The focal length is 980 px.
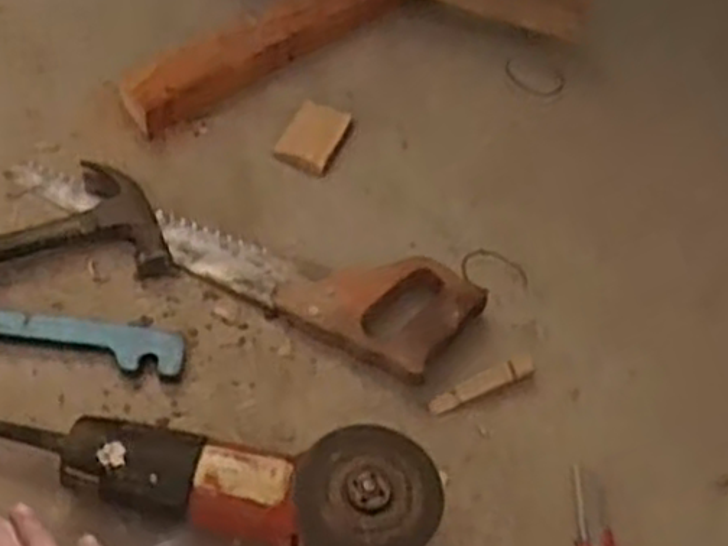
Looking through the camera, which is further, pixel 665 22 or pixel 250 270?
pixel 665 22

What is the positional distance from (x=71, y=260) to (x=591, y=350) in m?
0.449

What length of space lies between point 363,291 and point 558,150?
27.8cm

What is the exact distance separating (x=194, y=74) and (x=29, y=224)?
211 millimetres

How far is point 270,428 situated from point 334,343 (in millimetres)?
91

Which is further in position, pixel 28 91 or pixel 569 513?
pixel 28 91

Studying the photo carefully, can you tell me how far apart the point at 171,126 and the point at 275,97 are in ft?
0.361

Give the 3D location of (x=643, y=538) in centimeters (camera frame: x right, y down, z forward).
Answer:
(21.1, 20.1, 77.1)

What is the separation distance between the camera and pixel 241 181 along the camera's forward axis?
0.911 meters

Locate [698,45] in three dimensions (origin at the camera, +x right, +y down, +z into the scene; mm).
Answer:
(376, -257, 1135)

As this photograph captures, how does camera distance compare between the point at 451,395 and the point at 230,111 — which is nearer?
the point at 451,395

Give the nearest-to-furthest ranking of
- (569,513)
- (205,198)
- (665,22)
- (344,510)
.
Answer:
(344,510), (569,513), (205,198), (665,22)

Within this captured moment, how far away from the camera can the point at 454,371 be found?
32.07 inches

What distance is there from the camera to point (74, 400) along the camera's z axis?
30.64 inches

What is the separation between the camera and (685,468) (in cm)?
80.3

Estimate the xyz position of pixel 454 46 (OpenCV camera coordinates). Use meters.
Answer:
(0.092, -0.233, 1.014)

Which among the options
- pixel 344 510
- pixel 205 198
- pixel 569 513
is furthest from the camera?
pixel 205 198

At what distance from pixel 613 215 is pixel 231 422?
0.407 metres

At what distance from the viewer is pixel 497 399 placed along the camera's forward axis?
816 mm

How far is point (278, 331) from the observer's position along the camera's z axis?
0.823m

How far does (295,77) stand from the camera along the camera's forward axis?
98.0 centimetres

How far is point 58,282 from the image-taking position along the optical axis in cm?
82.8

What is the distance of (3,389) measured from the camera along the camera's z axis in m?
0.776
